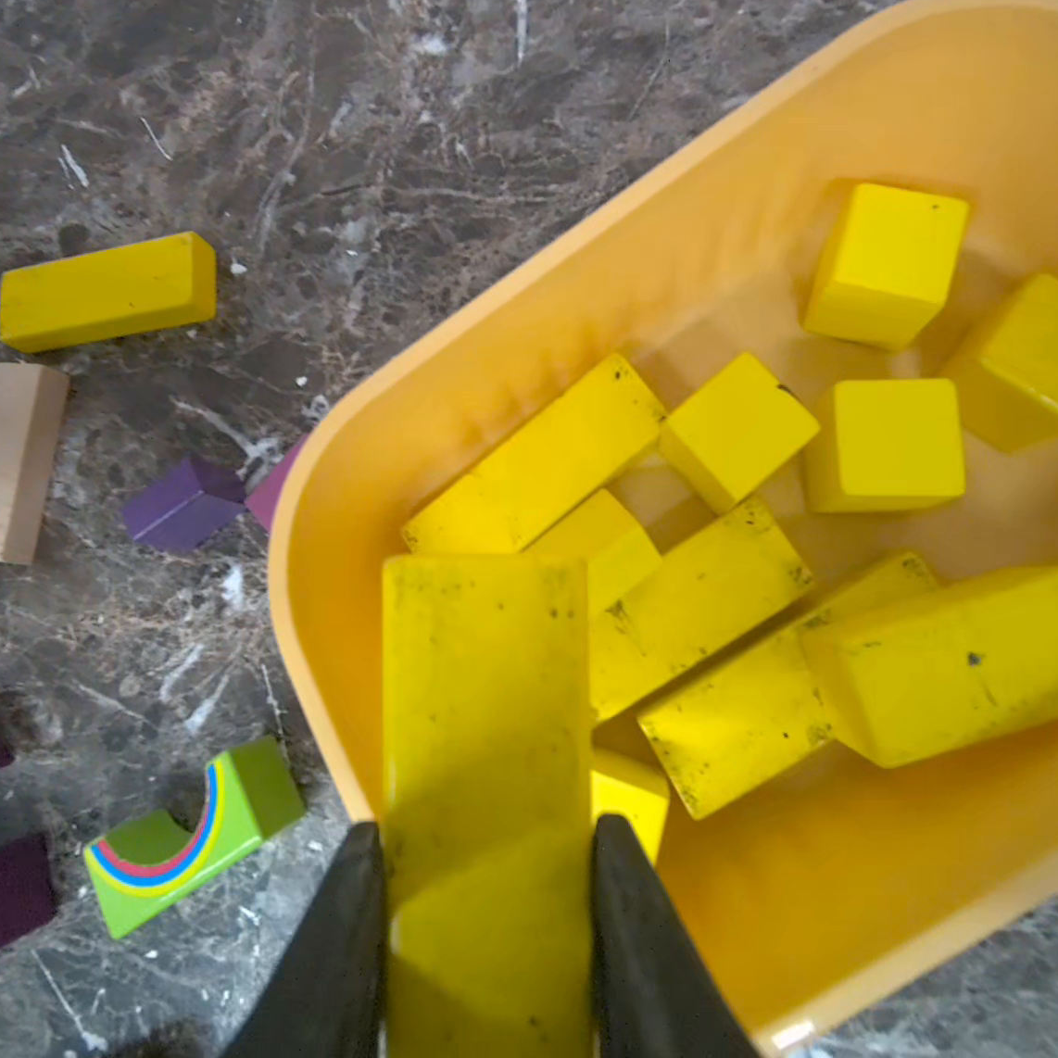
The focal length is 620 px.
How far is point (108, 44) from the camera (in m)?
0.292
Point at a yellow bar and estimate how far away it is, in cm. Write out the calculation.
Location: (483, 620)
Edges: (384, 807), (589, 806)
Span in pixels = sqrt((589 - 384)^2 + (807 - 806)^2) = 205 px
Real span ≈ 2.8 cm
Distance from the camera = focal length * real span / span in pixels = 620 * 2.8 / 205 = 8.5 cm
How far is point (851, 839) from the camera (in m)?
0.155
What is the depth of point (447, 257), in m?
0.240
